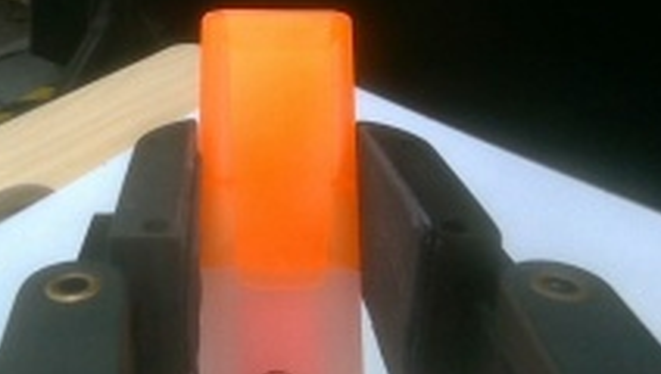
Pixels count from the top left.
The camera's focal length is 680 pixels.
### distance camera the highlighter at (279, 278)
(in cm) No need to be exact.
9 cm.

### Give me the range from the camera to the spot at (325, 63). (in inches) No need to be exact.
4 in.

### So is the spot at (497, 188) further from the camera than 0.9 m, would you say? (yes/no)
No.

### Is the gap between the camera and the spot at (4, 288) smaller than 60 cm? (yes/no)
Yes.

